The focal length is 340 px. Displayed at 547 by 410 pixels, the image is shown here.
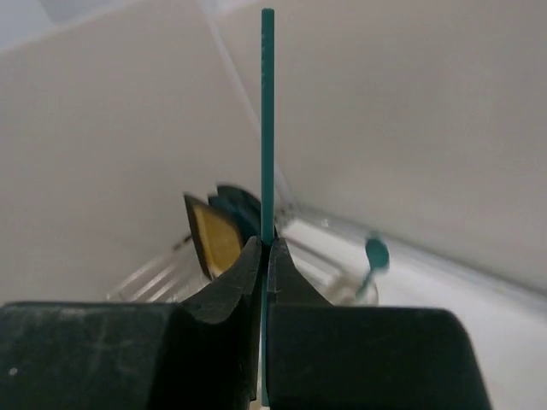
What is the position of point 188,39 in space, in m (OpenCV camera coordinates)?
(-0.183, -0.322, 0.658)

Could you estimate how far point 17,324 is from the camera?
32 mm

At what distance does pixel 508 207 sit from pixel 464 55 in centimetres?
22.1

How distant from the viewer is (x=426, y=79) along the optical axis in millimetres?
439

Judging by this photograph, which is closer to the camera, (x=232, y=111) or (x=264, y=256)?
(x=264, y=256)

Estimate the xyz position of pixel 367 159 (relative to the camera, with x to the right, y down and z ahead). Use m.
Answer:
(0.158, -0.080, 0.616)

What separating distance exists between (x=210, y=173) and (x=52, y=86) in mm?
335

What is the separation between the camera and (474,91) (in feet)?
1.322

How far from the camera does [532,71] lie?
34.8 cm

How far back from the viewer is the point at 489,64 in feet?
1.225

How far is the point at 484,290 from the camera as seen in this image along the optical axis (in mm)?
546

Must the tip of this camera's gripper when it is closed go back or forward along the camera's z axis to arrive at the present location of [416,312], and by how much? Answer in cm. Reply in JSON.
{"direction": "back", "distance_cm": 11.6}

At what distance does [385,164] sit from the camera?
1.931 ft

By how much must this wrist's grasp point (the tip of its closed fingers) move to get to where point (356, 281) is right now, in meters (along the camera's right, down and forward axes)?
(0.101, 0.080, 0.273)

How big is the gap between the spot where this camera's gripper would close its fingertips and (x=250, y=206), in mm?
393

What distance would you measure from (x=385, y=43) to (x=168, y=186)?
495mm

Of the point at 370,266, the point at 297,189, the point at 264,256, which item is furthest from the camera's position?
the point at 297,189

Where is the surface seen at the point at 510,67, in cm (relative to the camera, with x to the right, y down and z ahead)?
(24.9, -14.6, 36.0)

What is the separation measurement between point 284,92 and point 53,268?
545mm

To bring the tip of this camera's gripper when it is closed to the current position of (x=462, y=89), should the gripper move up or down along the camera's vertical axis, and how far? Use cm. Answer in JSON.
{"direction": "up", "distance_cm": 16.0}

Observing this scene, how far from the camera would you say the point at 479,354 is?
472mm

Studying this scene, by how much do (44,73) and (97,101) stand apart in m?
0.084

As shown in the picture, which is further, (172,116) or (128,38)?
(172,116)

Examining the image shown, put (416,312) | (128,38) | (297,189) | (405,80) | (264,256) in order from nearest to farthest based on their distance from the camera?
(416,312) < (264,256) < (405,80) < (128,38) < (297,189)

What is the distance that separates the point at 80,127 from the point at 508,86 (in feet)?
2.089

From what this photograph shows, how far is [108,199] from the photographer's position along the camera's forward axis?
63.7 cm

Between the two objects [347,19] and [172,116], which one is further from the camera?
[172,116]
